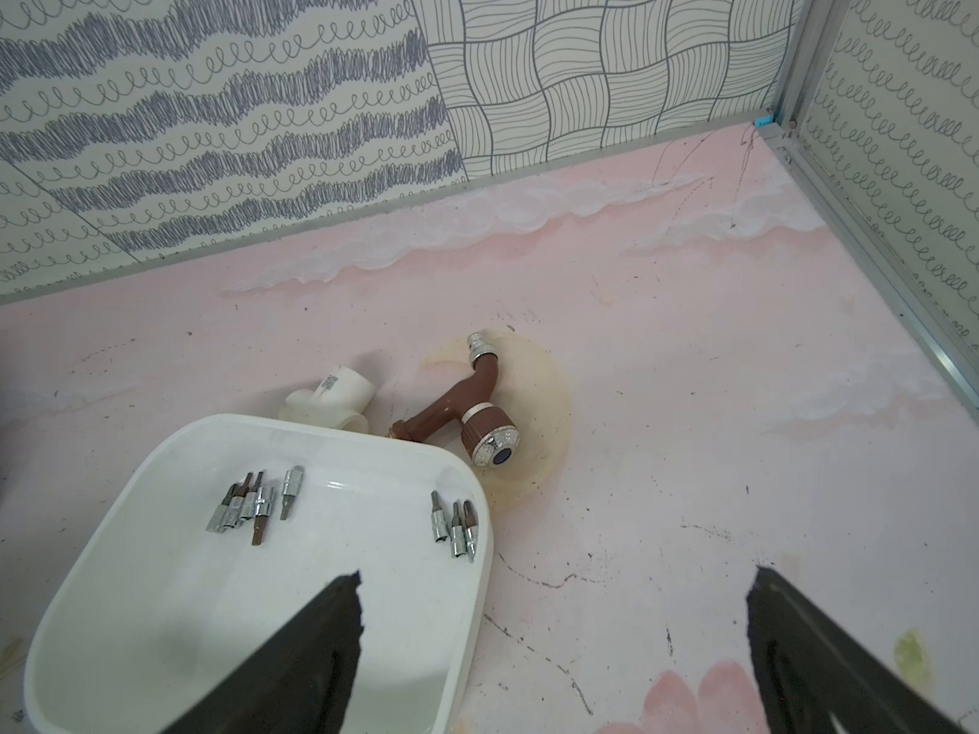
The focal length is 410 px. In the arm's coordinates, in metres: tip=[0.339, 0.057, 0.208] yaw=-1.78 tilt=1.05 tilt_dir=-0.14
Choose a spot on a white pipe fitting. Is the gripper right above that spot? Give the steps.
White pipe fitting: at (333, 395)
Where the gripper would land: (587, 630)
Error right in the picture ≈ -0.186 m
Error up in the picture ≈ 0.139 m
Picture right, in the arm's axes = (cos(yaw), sin(yaw)) = (cos(-1.78), sin(-1.78)) = (-0.208, -0.978)
Picture up, in the arm's axes = (-sin(yaw), cos(yaw)) = (0.978, -0.208)
Move = error right · picture right + error up · picture up = -0.186 · (-0.208, -0.978) + 0.139 · (0.978, -0.208) = (0.175, 0.153) m
Goal = tip + move = (0.339, 0.057) + (0.175, 0.153) = (0.514, 0.210) m
Distance to move = √(0.175² + 0.153²) = 0.232 m
Lined up (within 0.02 m)? 0.232 ≥ 0.02, so no
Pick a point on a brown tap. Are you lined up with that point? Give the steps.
Brown tap: at (475, 413)
Where the gripper would land: (587, 630)
Error right in the picture ≈ -0.073 m
Error up in the picture ≈ 0.123 m
Picture right, in the arm's axes = (cos(yaw), sin(yaw)) = (cos(-1.78), sin(-1.78)) = (-0.208, -0.978)
Picture up, in the arm's axes = (-sin(yaw), cos(yaw)) = (0.978, -0.208)
Move = error right · picture right + error up · picture up = -0.073 · (-0.208, -0.978) + 0.123 · (0.978, -0.208) = (0.135, 0.046) m
Goal = tip + move = (0.339, 0.057) + (0.135, 0.046) = (0.474, 0.103) m
Distance to move = √(0.135² + 0.046²) = 0.143 m
Lined up (within 0.02 m)? 0.143 ≥ 0.02, so no
